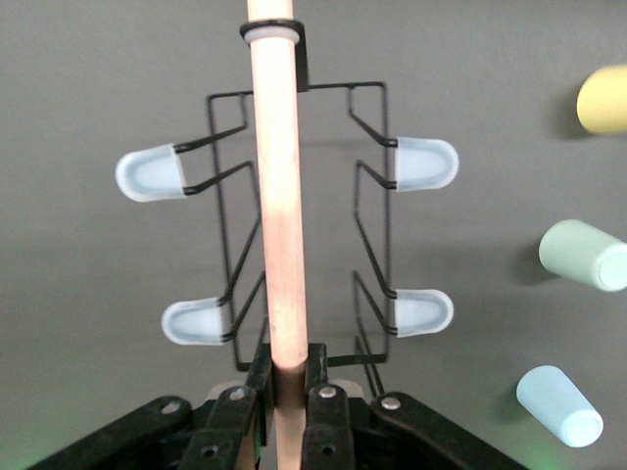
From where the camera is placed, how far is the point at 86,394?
19.72 inches

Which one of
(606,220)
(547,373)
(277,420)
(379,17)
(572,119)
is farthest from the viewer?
(547,373)

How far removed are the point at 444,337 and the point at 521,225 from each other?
0.580 feet

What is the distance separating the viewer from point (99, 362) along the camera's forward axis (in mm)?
490

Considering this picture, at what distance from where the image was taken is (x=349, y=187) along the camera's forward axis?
0.454 m

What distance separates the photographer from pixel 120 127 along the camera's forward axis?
0.420 meters

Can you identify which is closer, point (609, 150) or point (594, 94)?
point (594, 94)

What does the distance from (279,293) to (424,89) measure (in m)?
0.376

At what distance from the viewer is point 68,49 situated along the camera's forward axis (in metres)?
0.396

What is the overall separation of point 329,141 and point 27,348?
459 millimetres

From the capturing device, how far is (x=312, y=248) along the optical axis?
0.470 m

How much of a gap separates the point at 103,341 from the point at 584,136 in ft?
2.130

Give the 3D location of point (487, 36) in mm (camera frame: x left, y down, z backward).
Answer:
(-190, -226, -419)

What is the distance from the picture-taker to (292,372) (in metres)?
0.142

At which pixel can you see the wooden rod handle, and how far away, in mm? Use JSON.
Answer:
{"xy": [279, 196], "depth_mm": 127}

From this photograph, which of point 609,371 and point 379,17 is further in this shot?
point 609,371

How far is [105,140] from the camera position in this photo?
1.384ft

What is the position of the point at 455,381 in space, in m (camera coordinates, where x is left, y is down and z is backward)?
(-0.195, 0.200, -0.532)
